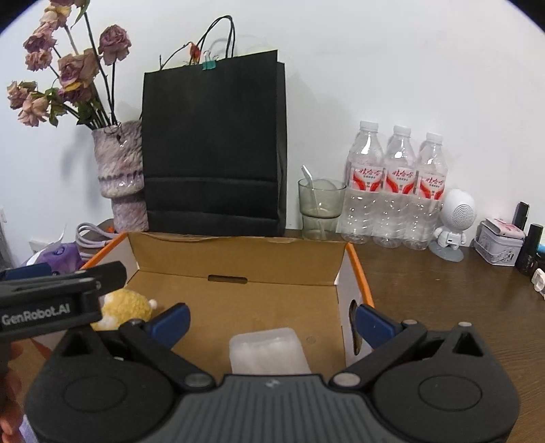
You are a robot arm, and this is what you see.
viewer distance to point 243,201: 0.404 m
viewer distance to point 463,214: 0.374 m
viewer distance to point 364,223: 0.454 m
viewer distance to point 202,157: 0.389 m
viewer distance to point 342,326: 0.282 m
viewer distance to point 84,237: 0.481 m
